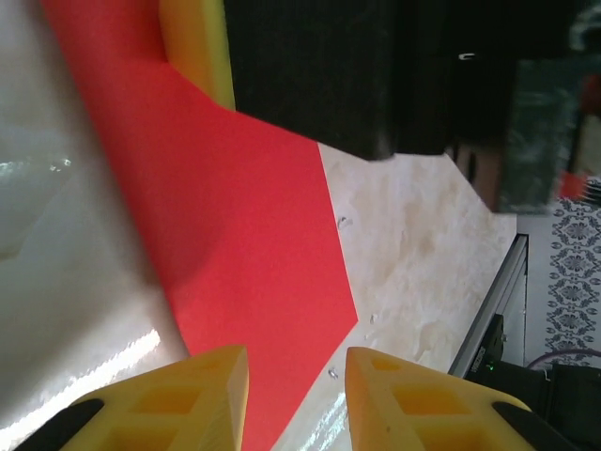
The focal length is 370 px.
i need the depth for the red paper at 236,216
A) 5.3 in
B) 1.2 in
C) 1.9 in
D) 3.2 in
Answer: A) 5.3 in
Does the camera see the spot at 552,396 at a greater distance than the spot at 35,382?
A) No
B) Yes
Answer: B) Yes
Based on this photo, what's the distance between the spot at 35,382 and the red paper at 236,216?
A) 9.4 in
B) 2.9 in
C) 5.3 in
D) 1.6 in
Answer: B) 2.9 in
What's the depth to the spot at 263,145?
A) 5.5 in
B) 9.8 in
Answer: A) 5.5 in
